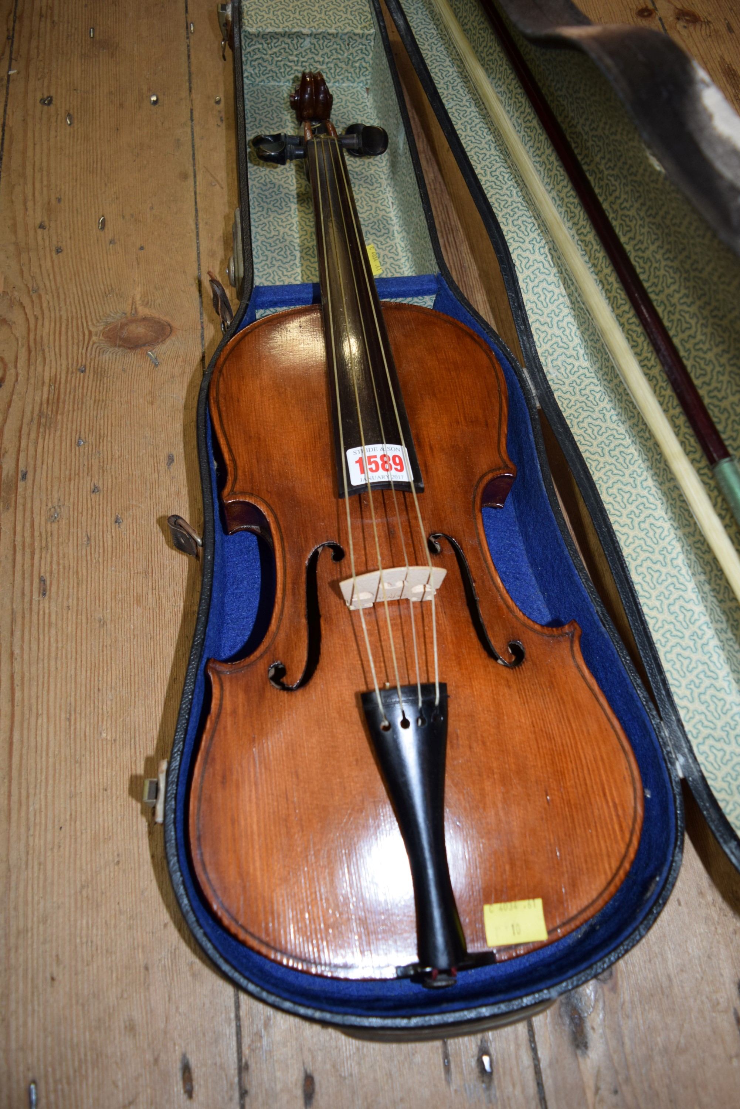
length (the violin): 49.8 cm
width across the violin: 19.9 cm
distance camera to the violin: 46.1 cm
